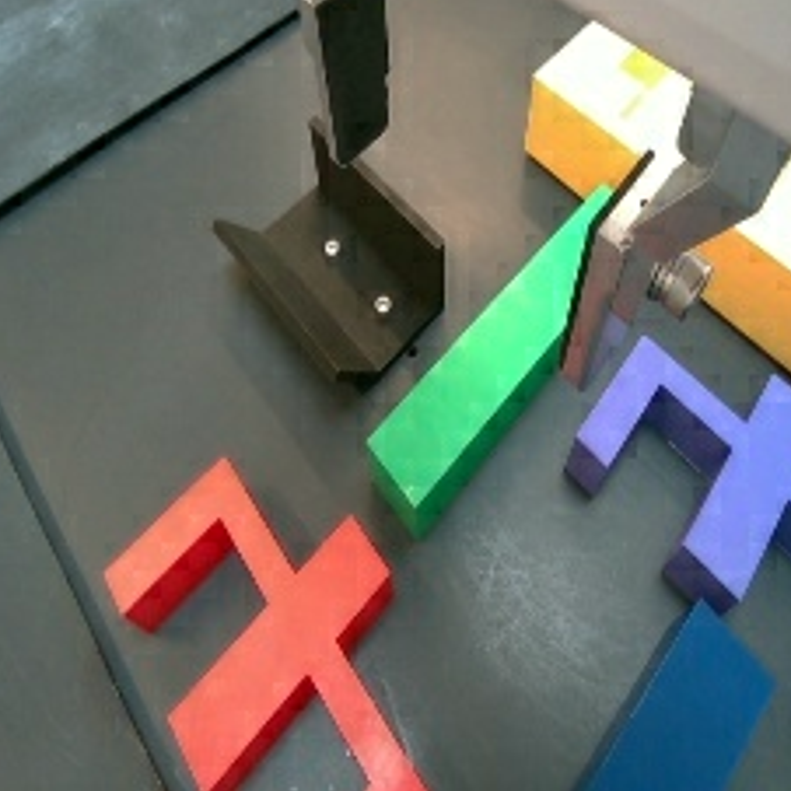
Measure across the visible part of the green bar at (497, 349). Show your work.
Physical size ≈ 4.9 cm
Edge pixels: (470, 328), (541, 385)
Size in the image = √((541 - 470)² + (385 - 328)²) = 91 px
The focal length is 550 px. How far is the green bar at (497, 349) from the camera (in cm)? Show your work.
Distance from the camera = focal length · physical size / size in the image = 550 · 4.9 / 91 = 29.6 cm
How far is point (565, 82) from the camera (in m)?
0.364
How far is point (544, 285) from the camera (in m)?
0.314
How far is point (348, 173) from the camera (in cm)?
34.9
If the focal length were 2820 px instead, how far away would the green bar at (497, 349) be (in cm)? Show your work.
Distance from the camera = focal length · physical size / size in the image = 2820 · 4.9 / 91 = 151.8 cm
